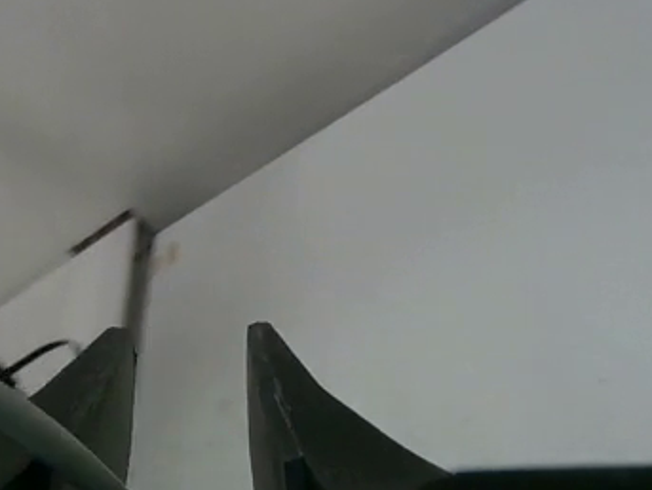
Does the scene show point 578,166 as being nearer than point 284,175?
Yes

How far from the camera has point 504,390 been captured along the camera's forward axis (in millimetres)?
399

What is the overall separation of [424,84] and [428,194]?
12.6 cm

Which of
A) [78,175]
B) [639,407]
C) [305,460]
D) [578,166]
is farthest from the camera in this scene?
[78,175]

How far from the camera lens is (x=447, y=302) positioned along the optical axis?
458mm

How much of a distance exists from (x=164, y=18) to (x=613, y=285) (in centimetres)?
44.5

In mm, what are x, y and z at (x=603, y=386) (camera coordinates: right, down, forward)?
(128, 66, 372)

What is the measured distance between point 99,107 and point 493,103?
370mm

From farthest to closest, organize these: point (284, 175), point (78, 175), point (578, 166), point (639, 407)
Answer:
point (78, 175), point (284, 175), point (578, 166), point (639, 407)

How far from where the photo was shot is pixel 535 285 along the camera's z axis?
1.413 ft

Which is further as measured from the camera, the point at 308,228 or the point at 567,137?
the point at 308,228

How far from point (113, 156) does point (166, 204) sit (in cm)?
8.1

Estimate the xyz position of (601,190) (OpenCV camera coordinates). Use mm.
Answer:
(153, -30, 446)

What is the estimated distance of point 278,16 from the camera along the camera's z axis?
0.675 meters

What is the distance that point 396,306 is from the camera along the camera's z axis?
0.480 meters

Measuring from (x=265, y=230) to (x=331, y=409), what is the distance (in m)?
0.522

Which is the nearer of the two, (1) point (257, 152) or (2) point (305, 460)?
(2) point (305, 460)

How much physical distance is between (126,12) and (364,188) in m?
0.272

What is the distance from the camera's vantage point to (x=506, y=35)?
1.945 ft

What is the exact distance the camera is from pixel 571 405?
1.228 ft

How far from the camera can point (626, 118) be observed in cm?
47.0

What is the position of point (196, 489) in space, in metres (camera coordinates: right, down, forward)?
(-0.084, 0.158, 0.479)

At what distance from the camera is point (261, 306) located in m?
0.558
